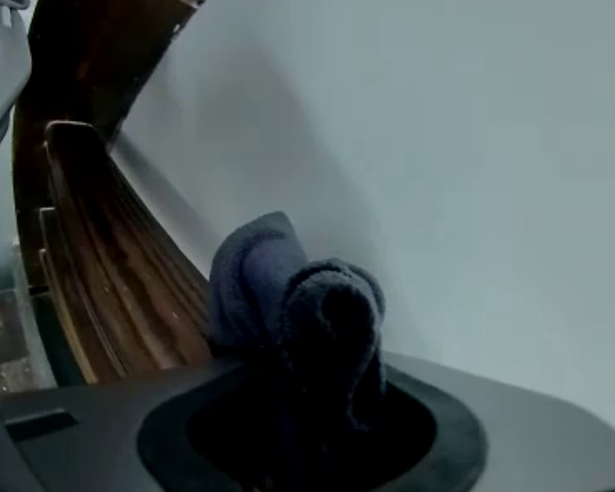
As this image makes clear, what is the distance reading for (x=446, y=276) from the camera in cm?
10.9

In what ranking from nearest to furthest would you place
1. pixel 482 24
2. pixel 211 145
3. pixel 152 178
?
pixel 482 24 < pixel 211 145 < pixel 152 178

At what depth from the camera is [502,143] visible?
8.9cm

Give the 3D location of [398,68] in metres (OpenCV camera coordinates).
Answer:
(0.046, -0.091, 0.107)

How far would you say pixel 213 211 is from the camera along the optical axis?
184mm

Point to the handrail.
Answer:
(118, 273)

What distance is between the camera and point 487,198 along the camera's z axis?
96 mm

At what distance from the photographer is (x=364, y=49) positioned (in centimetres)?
11.3

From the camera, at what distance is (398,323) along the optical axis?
0.12m

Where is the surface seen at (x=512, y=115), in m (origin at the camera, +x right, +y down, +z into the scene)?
(0.093, -0.059, 0.084)

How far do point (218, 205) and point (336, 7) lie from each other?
0.16 m

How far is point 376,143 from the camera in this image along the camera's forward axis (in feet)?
0.39

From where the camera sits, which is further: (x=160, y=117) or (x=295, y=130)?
(x=160, y=117)

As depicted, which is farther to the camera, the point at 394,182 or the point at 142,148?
the point at 142,148

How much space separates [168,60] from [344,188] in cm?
24.1

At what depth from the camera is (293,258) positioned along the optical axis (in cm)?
10.3

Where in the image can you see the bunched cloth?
(303, 298)

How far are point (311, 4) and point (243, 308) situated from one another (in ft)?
0.62

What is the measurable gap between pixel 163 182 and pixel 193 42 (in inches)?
5.35
